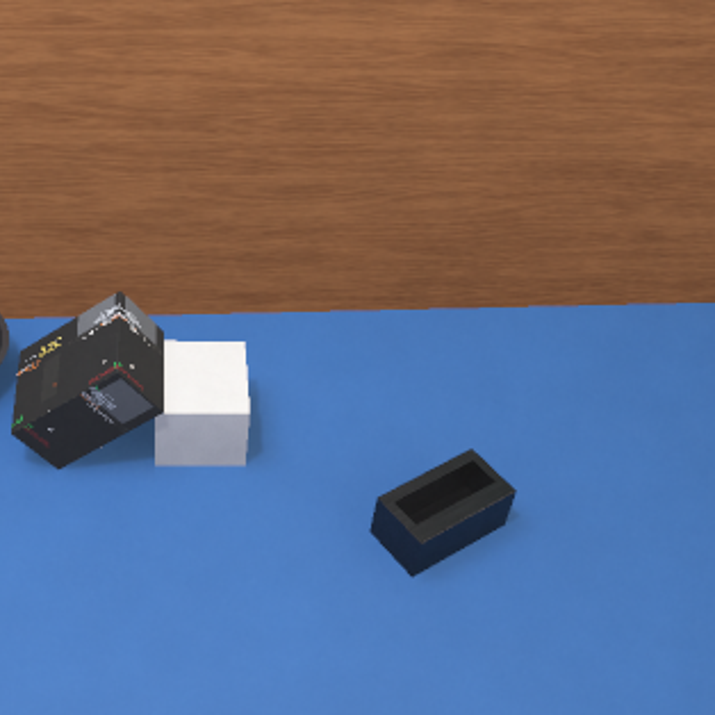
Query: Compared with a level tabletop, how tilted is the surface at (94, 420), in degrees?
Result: 90
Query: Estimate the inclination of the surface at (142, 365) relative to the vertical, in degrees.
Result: 39
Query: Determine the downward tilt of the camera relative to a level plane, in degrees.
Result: 43
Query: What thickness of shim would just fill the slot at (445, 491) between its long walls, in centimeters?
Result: 1.8
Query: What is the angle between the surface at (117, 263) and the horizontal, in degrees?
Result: 90
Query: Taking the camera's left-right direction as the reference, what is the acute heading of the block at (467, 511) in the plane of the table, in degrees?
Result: 38
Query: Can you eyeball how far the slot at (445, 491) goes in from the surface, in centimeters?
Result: 2.1
